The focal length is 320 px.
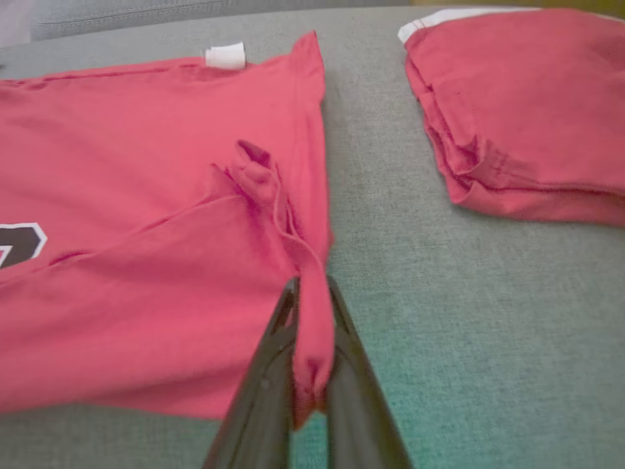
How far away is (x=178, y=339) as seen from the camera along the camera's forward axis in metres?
0.12

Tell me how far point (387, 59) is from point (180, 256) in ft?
0.69

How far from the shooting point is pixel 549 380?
4.91 inches

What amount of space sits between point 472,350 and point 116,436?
144mm

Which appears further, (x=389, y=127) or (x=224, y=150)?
(x=389, y=127)

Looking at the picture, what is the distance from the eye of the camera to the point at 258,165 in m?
0.15

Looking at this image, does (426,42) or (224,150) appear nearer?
(224,150)

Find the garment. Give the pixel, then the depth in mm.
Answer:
(117,260), 129 mm

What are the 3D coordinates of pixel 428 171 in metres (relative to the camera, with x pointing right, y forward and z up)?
(0.064, 0.180, 0.034)

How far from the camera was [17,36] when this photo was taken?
45.48 inches

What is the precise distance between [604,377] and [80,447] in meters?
0.21

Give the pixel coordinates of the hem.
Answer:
(311, 339)

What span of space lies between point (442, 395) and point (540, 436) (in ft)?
0.13

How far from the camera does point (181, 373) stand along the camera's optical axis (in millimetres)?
111

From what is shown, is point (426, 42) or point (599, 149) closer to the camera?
point (599, 149)

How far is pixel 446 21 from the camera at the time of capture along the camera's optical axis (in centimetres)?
22.7

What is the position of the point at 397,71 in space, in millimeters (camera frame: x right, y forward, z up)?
(60, 238, 116)

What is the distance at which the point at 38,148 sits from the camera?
0.595 feet

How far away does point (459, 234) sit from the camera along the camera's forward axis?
159mm
